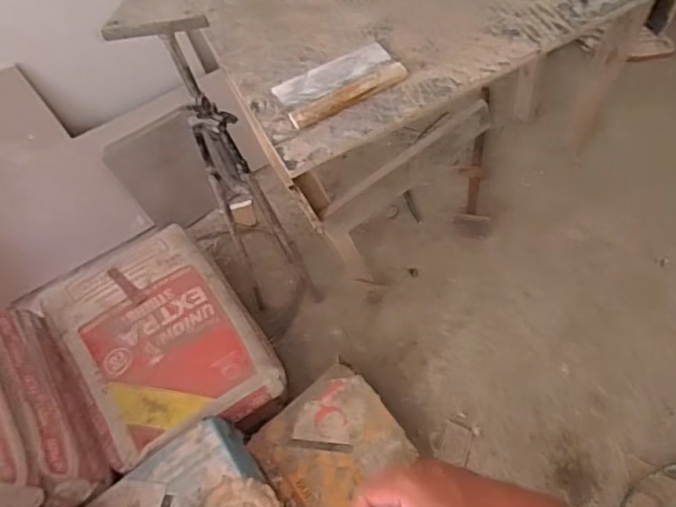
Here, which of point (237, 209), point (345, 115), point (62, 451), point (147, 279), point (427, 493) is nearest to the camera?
point (427, 493)

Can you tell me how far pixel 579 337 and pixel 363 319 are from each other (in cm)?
62.9

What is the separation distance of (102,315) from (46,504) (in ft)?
1.491

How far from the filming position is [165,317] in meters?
1.441

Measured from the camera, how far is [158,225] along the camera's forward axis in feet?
5.937

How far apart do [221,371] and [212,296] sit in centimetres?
19.3

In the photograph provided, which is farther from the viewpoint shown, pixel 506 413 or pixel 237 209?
pixel 237 209

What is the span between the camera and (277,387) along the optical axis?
1374 mm

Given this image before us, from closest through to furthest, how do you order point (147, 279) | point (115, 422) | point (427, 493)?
point (427, 493) < point (115, 422) < point (147, 279)

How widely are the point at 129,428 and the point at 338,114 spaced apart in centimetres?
88.6

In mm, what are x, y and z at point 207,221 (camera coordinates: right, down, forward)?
(-406, -104, 1865)

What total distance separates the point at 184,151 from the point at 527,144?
1133mm

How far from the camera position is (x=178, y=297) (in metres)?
1.460

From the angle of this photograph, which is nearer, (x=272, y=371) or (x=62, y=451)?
(x=62, y=451)

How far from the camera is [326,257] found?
167.3 cm

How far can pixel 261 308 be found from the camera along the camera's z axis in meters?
1.674

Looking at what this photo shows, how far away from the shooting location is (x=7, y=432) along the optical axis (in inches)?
43.83

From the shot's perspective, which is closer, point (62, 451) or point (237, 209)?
point (62, 451)

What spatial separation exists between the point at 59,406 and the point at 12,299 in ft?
2.182

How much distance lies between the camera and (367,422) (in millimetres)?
1377

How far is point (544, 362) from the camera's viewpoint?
147.3 cm

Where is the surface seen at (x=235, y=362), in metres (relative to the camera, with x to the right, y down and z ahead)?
(-0.238, 0.262, 1.390)

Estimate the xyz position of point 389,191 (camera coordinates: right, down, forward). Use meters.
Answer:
(0.110, -0.126, 1.122)
